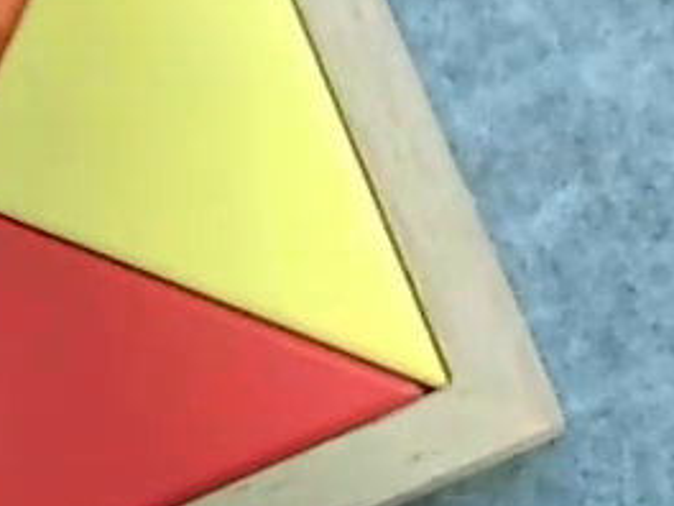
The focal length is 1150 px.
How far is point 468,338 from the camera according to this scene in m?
0.131

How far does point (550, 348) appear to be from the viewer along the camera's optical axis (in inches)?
5.35

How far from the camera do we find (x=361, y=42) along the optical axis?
0.143 m

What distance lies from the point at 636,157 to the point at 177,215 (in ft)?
0.183

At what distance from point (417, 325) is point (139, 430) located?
0.035 metres

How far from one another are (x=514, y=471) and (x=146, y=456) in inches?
1.71

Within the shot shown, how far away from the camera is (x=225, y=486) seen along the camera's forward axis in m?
0.136

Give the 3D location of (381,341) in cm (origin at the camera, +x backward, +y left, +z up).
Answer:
(-13.4, -0.5, -1.0)

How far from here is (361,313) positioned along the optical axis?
13.5 centimetres

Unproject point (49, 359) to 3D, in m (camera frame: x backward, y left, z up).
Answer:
(-0.144, 0.034, -0.013)

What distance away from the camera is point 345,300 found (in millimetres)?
136

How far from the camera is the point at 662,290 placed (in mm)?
133

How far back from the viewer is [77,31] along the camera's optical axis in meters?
0.153

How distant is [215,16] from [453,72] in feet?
0.097

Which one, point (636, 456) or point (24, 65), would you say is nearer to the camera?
point (636, 456)

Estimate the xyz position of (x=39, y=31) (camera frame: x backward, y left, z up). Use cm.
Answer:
(-15.5, 3.6, 2.7)

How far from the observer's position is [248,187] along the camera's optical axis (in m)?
0.142

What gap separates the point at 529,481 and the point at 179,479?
4.1 centimetres

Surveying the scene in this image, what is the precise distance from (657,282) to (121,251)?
0.065 meters
